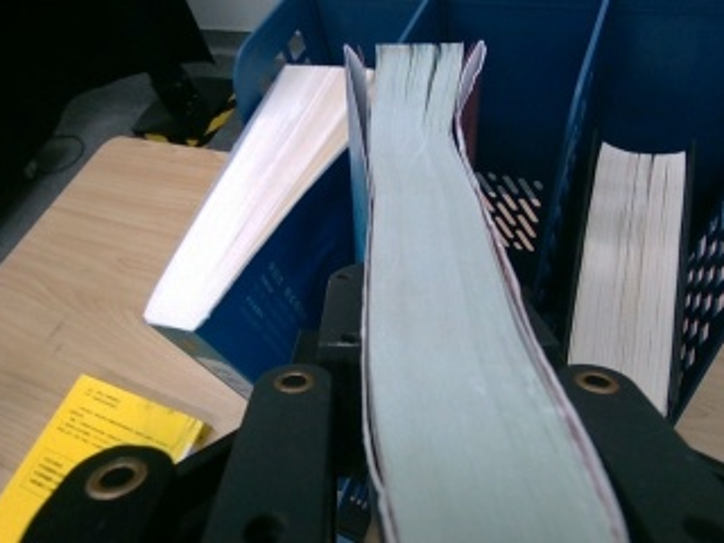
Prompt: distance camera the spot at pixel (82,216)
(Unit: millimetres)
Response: 634 mm.

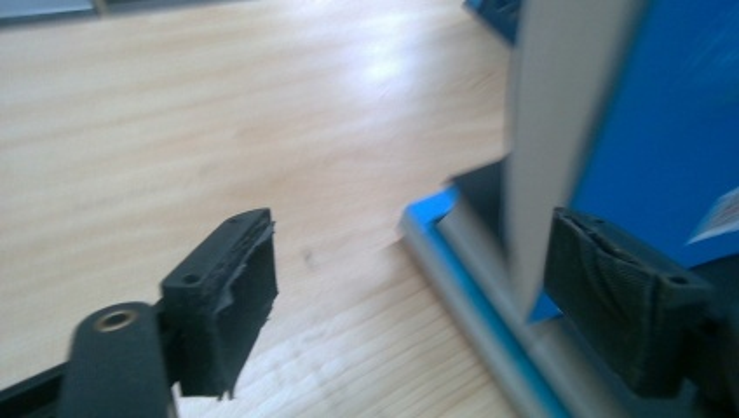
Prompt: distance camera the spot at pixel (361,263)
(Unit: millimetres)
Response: 243 mm.

